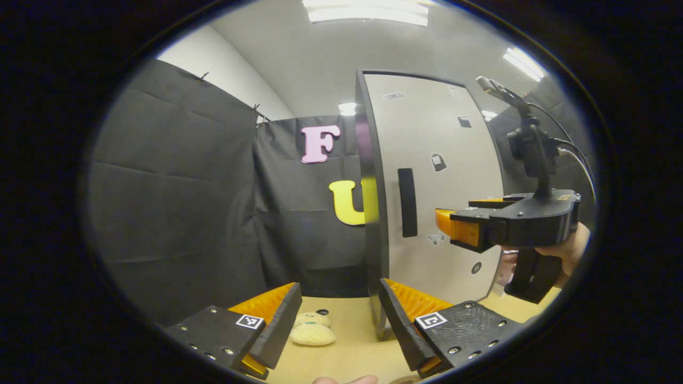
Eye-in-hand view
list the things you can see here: a grey cabinet with a black handle, two orange-and-black grippers, a pale yellow plush-looking toy, pink and yellow letters, black curtains, a hand and ceiling lights.
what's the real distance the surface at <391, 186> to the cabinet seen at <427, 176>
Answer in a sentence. I'd say 8.3 cm.
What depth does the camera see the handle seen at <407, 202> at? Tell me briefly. Depth: 30.6 cm.
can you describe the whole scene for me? a grey cabinet with a dark frame and a few small stickers stands on a light wooden table, with a pale yellow plush-looking toy to its left. black curtains hang behind it with a pink f and a yellow u on them, under bright ceiling lights. the camera's own orange-tipped jaws are at the bottom, and someone holds another gripper on the right.
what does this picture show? a fisheye view from a gripper facing a grey cabinet on a table, with a second hand-held gripper near the cabinet's door.
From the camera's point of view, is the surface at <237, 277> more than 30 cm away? Yes
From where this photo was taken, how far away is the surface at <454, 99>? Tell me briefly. Maybe 32.1 cm.
